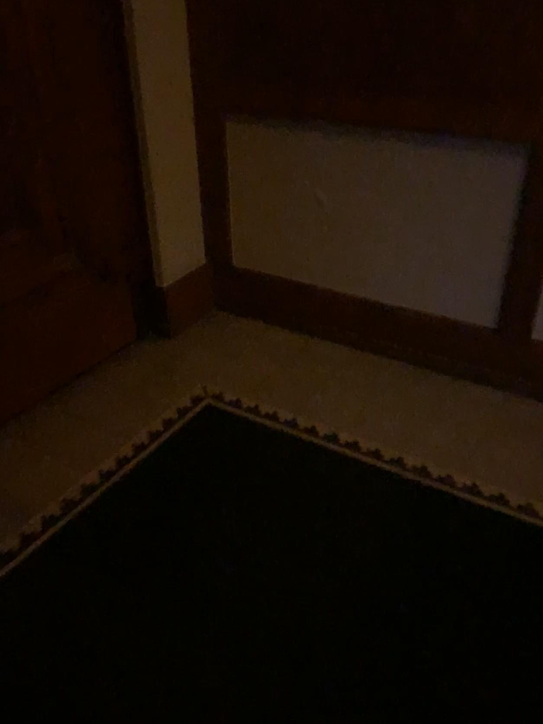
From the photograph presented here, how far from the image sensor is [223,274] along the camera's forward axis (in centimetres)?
303

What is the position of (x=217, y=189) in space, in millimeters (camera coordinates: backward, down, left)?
(-2862, -717, 225)

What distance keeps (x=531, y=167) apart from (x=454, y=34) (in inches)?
18.4

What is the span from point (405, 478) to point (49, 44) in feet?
5.70

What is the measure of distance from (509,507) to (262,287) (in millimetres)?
1407

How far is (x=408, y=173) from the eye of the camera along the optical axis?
2.40m

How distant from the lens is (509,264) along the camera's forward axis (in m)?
2.34

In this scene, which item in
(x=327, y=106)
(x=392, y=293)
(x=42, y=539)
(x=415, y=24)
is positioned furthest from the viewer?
(x=392, y=293)

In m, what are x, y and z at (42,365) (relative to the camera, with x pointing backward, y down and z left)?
(-2.43, 0.01, 0.82)

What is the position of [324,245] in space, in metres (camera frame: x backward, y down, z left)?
(-2.72, -0.46, -0.21)

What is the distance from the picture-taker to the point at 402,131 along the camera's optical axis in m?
2.32

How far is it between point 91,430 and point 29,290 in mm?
520

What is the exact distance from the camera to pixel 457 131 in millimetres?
2214

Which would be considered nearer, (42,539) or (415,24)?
(42,539)

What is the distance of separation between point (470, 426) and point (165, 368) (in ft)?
3.87

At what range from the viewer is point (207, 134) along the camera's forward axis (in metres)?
2.75

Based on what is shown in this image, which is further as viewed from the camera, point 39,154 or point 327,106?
point 327,106

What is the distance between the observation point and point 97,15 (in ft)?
7.43

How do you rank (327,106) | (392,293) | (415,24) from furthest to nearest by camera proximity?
(392,293)
(327,106)
(415,24)

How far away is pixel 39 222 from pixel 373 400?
4.32 ft

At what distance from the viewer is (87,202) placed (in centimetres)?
244

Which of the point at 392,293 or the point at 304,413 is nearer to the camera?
the point at 304,413

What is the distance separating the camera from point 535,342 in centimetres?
241
